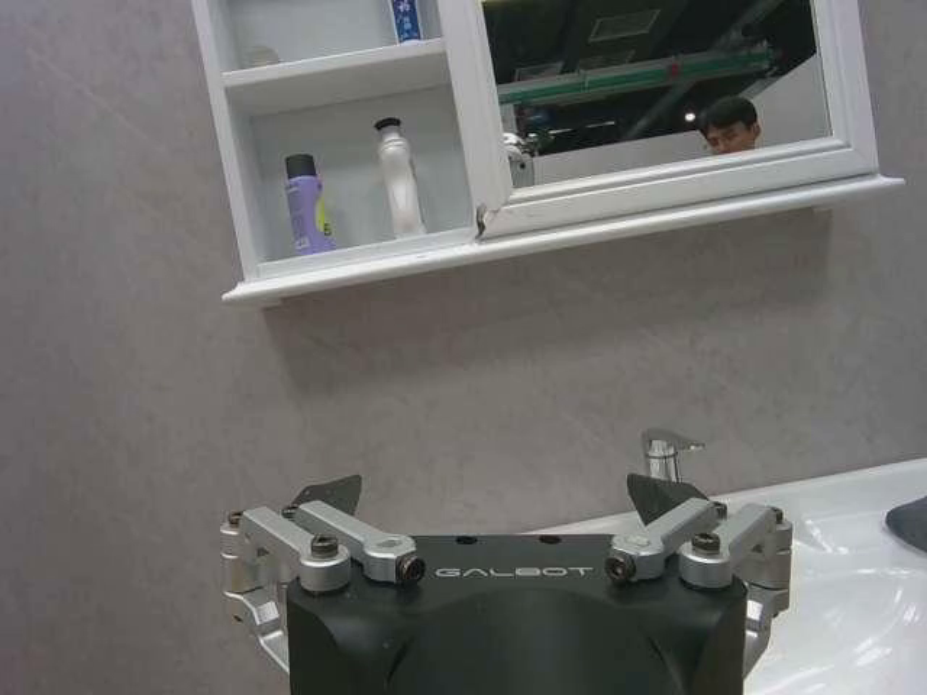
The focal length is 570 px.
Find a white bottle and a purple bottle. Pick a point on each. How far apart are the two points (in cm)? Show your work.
White bottle: at (400, 180), depth ≈ 66.9 cm
Purple bottle: at (306, 203), depth ≈ 66.2 cm
Difference in the image plane ≈ 11.3 cm
Depth difference = 66.9 - 66.2 = 0.7 cm
Distance = √(difference in the image plane² + depth difference²) = √(11.3² + 0.7²) = 11.3 cm
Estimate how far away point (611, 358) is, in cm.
77.1
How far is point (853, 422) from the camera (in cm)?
78.9
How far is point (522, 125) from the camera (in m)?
0.671
